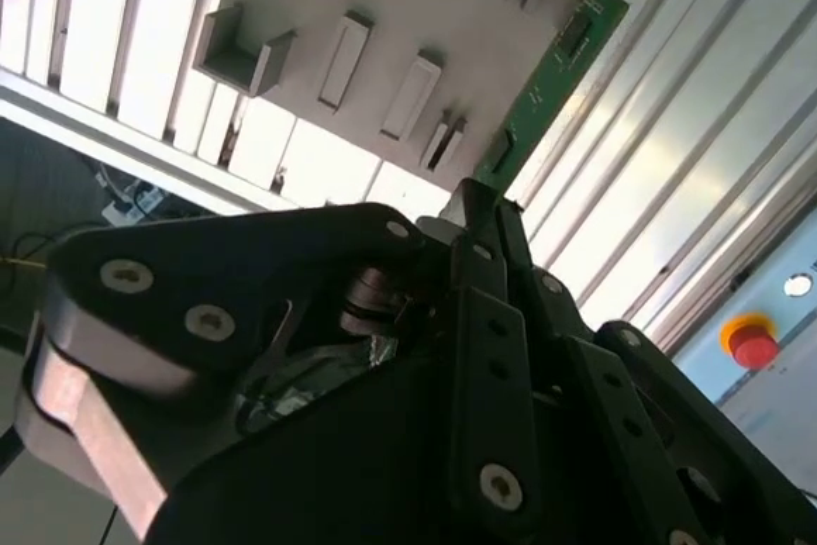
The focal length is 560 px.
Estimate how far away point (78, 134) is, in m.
0.38
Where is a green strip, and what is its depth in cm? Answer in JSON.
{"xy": [568, 59], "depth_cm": 16.4}
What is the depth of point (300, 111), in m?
0.36
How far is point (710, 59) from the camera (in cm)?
33.2
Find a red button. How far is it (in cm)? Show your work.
Location: (752, 345)
Edges: (738, 329), (767, 365)
Size in the image = √((767 - 738)² + (365 - 329)²) = 46 px
Actual size ≈ 3.0 cm
Distance from the camera = focal length × actual size / size in the image = 560 × 3.0 / 46 = 36.5 cm
